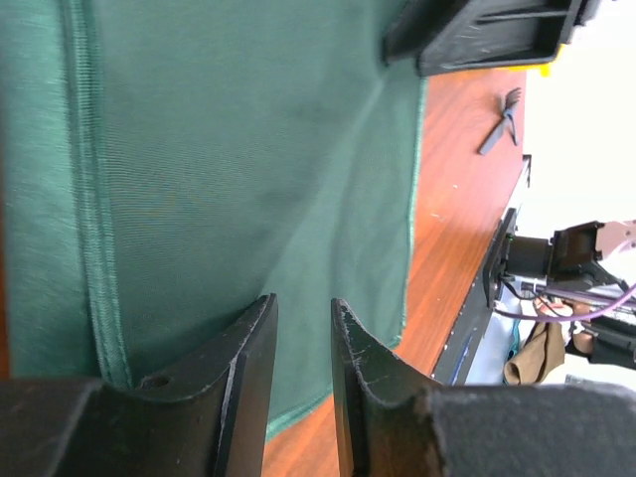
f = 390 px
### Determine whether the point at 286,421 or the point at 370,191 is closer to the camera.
point at 286,421

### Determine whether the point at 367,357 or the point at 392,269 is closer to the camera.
point at 367,357

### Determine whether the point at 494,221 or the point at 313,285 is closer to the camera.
point at 313,285

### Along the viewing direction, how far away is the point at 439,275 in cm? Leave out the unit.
37.1

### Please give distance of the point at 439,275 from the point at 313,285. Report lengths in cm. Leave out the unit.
21.7

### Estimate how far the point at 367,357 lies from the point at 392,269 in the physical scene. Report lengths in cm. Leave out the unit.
17.9

